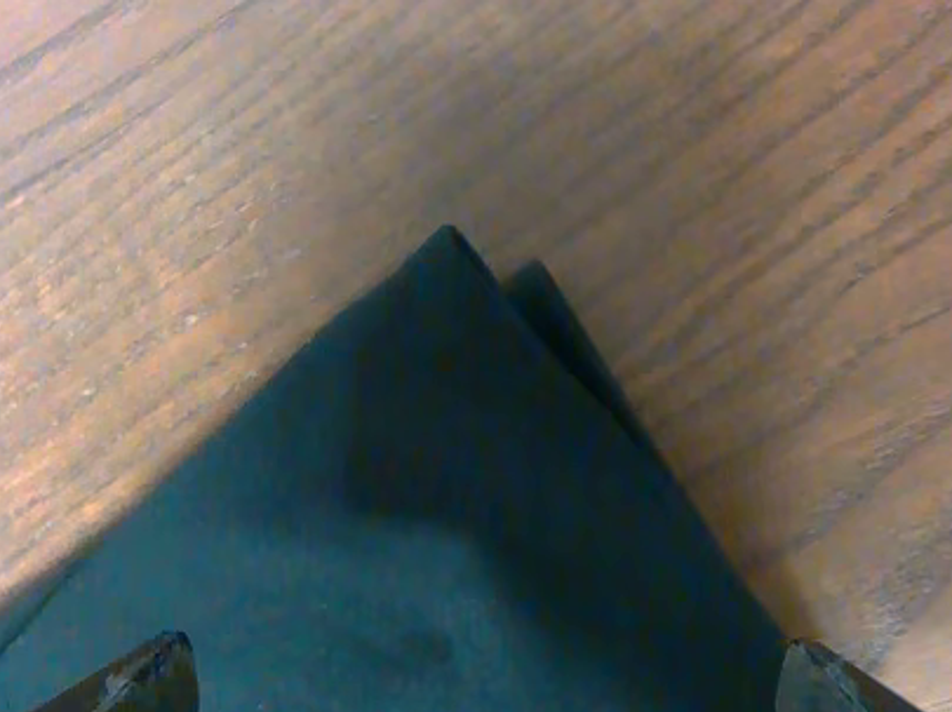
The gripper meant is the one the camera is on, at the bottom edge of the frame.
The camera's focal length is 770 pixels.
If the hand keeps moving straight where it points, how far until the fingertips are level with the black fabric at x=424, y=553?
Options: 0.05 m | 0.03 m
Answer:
0.05 m
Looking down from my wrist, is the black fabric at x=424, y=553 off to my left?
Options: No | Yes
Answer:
Yes
